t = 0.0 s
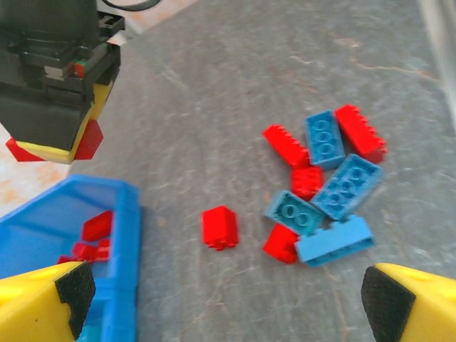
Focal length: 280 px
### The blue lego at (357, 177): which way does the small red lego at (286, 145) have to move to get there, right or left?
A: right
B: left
A

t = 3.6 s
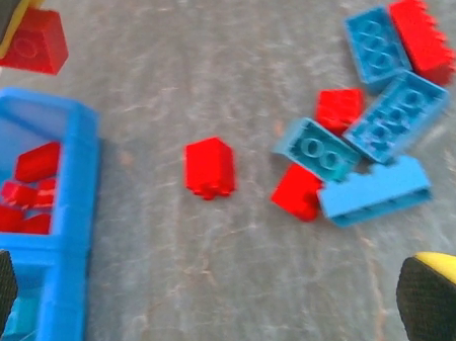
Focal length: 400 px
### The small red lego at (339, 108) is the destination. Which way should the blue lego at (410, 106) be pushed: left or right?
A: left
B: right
A

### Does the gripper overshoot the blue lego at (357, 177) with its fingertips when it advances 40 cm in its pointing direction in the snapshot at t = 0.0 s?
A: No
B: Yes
B

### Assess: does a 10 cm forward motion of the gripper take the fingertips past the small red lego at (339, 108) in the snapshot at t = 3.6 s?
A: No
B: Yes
A

